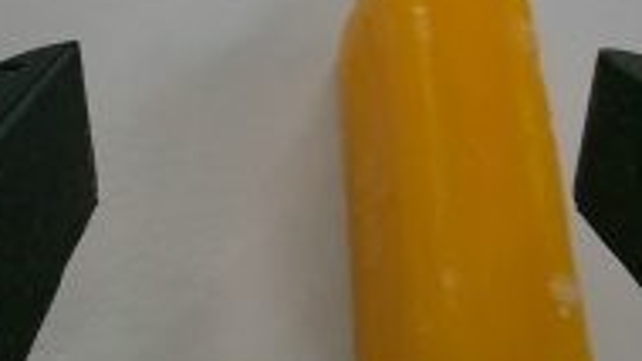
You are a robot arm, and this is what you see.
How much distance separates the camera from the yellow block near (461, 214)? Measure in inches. Around 5 inches.
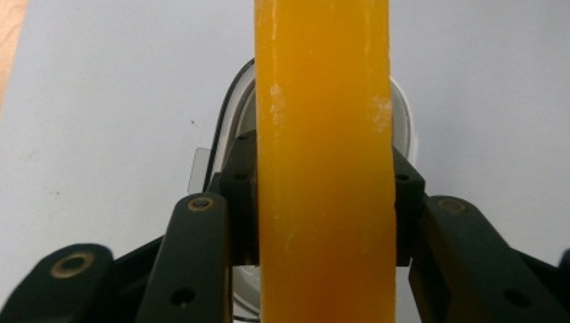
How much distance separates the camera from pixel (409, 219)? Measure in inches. Around 3 inches.
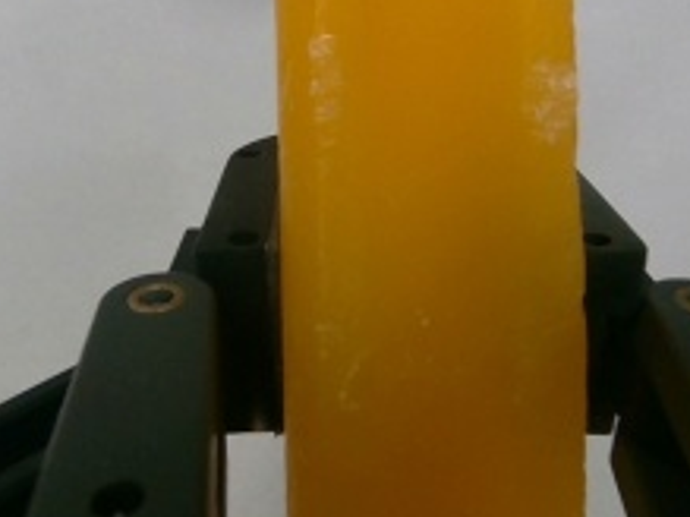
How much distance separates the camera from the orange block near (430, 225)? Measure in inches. Around 3 inches.
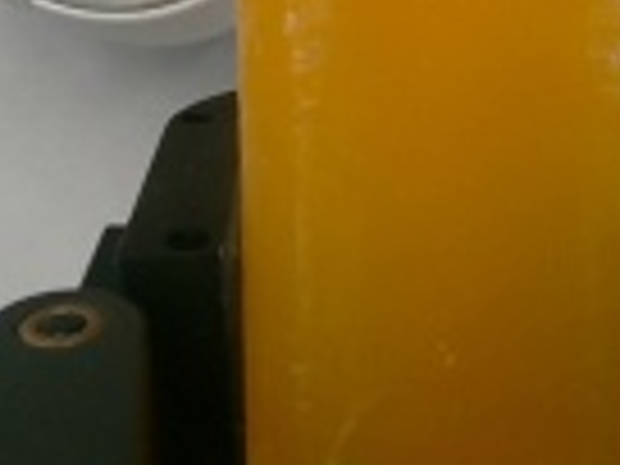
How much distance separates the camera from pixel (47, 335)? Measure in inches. Around 3 inches.
